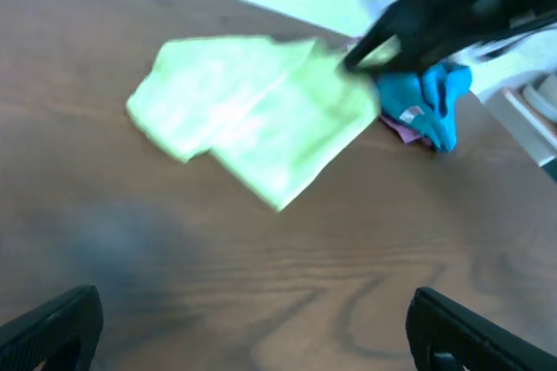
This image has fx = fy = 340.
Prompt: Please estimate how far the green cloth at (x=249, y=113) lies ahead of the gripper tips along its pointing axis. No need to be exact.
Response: Roughly 0.29m ahead of the tips.

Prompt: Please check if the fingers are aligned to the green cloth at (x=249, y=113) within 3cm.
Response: Yes

